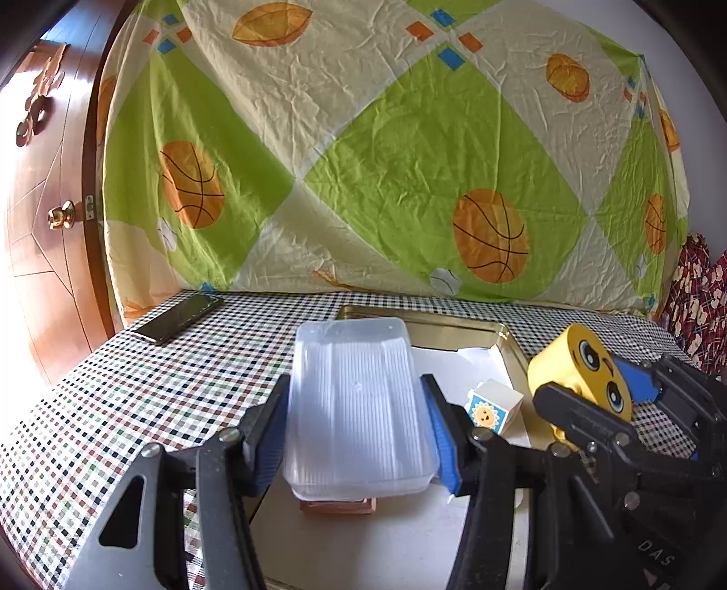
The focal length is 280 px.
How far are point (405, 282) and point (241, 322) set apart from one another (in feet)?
0.903

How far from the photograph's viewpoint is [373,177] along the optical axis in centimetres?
37.6

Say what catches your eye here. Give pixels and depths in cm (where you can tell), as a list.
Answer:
- clear ribbed plastic box [357, 409]
- gold metal tray [455, 320]: 30.9 cm
- black phone [180, 318]: 35.9 cm

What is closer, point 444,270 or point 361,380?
point 361,380

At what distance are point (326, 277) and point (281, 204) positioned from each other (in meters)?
0.144

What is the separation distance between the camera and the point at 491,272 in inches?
16.95

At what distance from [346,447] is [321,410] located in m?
0.018

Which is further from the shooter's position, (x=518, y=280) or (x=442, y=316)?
(x=518, y=280)

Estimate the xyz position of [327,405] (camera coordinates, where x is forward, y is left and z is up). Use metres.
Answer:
(0.099, 0.010, -0.035)

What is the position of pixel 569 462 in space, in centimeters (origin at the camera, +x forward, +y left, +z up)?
(5.4, -6.2, -4.4)

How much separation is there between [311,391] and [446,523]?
12.5 centimetres

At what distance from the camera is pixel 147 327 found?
0.325 metres

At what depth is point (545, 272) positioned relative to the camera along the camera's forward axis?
1.398 ft

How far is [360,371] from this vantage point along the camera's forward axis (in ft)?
0.359

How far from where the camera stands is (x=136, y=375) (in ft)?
0.779

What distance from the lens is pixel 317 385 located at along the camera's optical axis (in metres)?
0.104

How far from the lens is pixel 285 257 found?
0.443 metres
